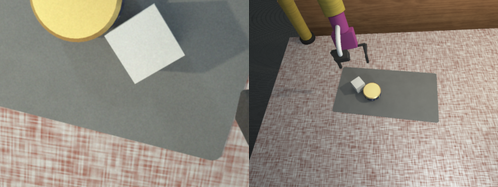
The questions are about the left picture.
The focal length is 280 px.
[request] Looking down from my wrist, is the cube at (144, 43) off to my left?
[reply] No.
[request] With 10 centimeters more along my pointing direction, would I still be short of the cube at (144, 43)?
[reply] Yes.
